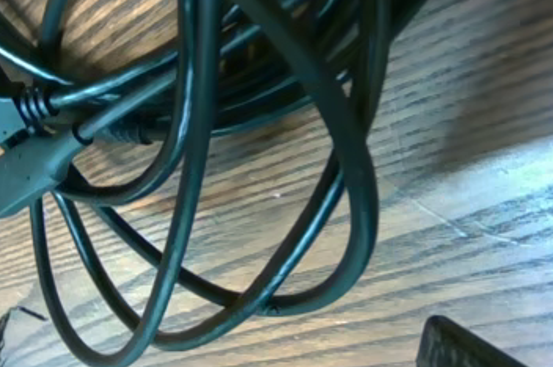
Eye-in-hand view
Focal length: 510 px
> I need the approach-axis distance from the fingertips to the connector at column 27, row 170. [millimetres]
38
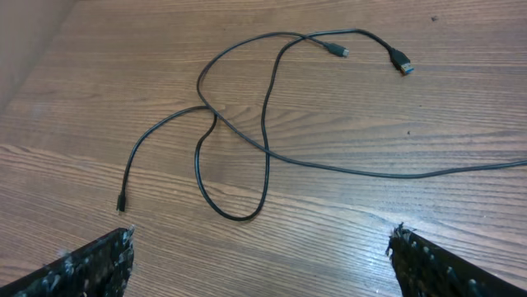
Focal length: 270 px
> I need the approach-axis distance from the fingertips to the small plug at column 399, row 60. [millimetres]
317
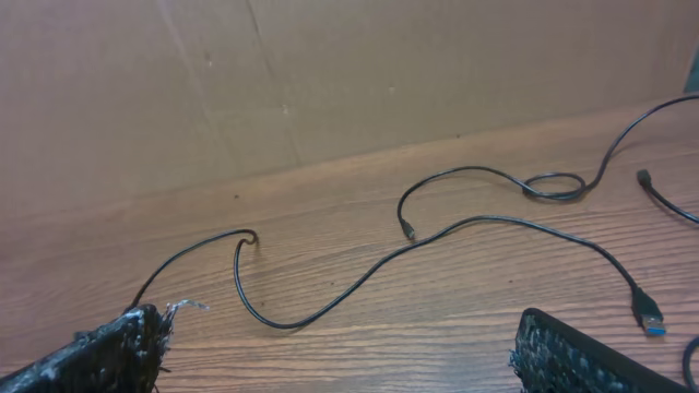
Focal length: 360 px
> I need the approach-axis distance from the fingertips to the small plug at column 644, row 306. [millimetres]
164
